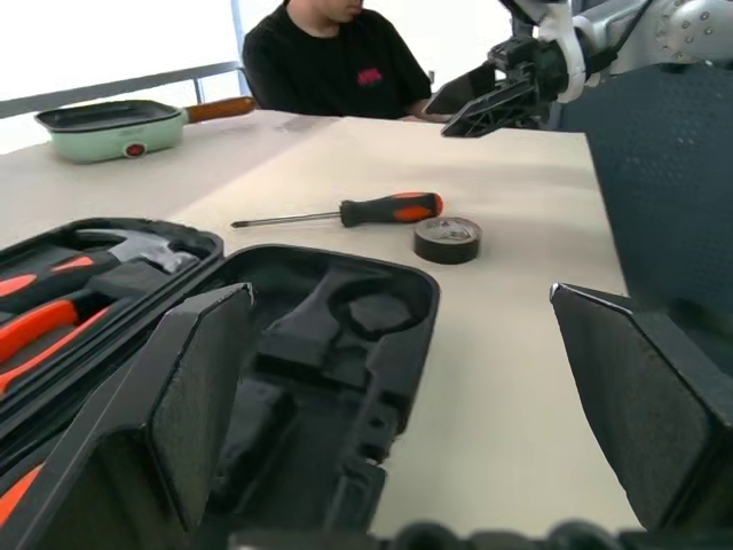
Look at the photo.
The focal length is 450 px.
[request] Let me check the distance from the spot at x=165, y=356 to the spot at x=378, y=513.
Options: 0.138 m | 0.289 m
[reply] 0.138 m
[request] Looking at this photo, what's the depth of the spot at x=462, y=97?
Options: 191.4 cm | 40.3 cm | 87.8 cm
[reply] 40.3 cm
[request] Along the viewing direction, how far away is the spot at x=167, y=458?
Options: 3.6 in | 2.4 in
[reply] 2.4 in
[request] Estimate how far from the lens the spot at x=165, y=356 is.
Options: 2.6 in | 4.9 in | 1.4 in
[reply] 2.6 in
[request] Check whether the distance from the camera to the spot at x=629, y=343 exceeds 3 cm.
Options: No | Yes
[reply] Yes
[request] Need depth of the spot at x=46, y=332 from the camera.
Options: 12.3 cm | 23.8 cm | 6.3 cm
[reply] 23.8 cm
